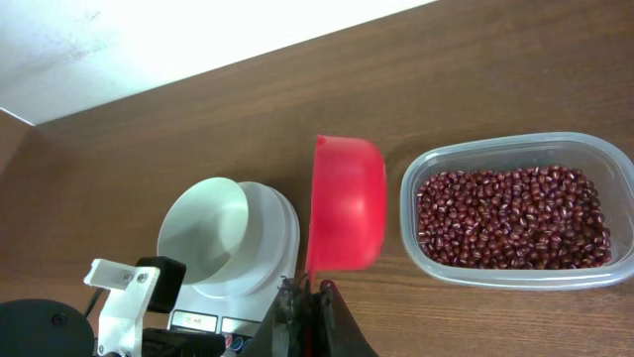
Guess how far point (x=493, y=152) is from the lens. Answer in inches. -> 10.7in
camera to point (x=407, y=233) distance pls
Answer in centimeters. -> 26.2cm
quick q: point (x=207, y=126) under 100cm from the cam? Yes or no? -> yes
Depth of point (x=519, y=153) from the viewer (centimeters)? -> 26.6cm
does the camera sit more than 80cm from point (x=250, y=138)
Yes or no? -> no
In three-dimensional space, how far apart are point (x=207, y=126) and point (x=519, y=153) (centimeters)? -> 47.3cm
